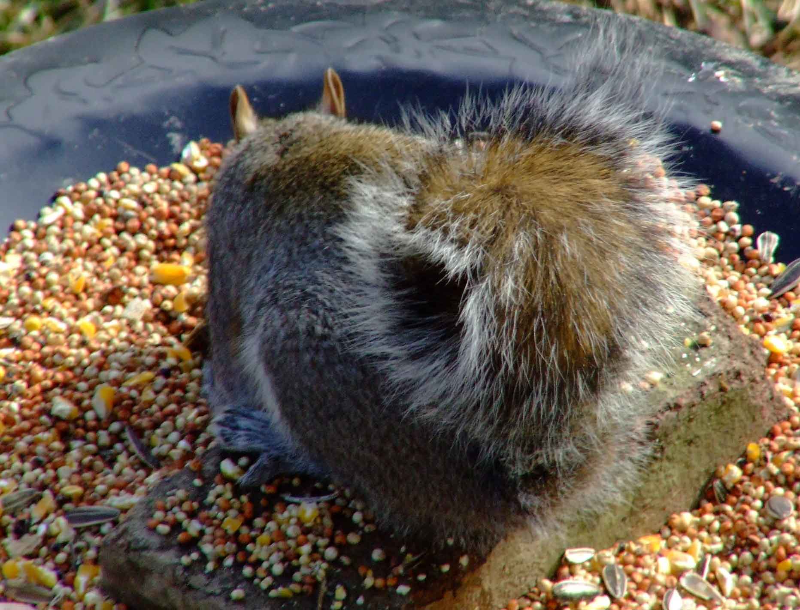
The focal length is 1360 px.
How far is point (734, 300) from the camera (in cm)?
34.2
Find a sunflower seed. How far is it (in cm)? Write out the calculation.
Pixel: (90, 516)
Edge pixels: (65, 516), (119, 512)
Size in pixels = √((119 − 65)² + (516 − 512)²) = 54 px
Real size ≈ 1.2 cm
Depth = focal length × real size ÷ size in pixels = 1360 × 1.2 ÷ 54 = 30.2 cm
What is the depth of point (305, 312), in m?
0.266
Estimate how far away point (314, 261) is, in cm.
27.2
